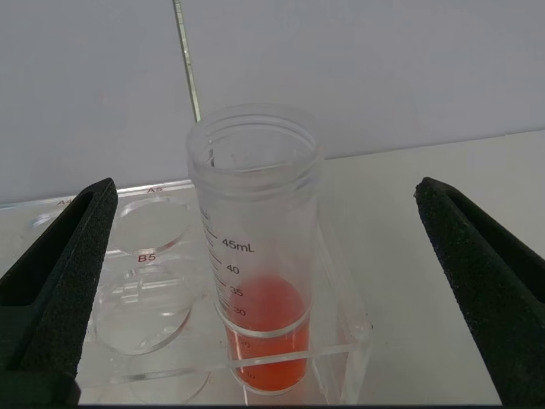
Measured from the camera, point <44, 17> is nineteen centimetres away.
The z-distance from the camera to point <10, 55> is twenty centimetres.
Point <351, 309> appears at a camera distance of twenty centimetres.
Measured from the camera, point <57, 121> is twenty-three centimetres away.
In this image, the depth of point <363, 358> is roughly eighteen centimetres.
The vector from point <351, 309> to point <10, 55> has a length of twenty-four centimetres.
